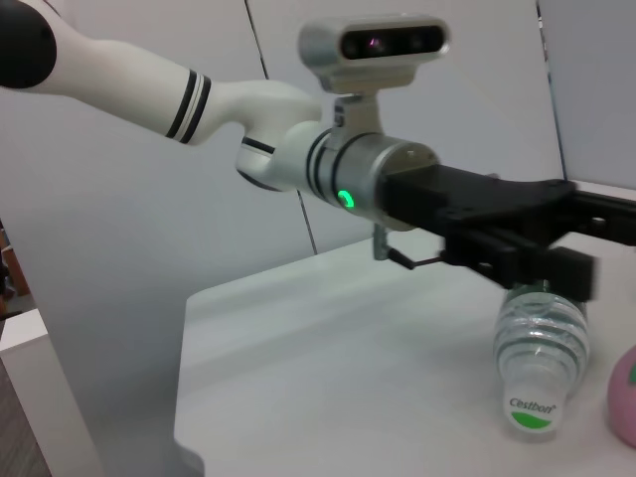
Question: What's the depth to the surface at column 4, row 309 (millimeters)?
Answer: I'd say 3844 millimeters.

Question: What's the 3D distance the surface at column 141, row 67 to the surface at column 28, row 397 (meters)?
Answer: It comes to 1.403 meters.

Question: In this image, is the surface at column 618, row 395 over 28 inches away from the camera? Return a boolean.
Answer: False

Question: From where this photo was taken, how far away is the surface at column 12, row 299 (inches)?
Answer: Roughly 152.9 inches.

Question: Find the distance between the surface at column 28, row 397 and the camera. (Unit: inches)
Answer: The surface at column 28, row 397 sits about 64.1 inches away.

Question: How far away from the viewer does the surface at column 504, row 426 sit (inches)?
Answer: 15.0 inches from the camera.

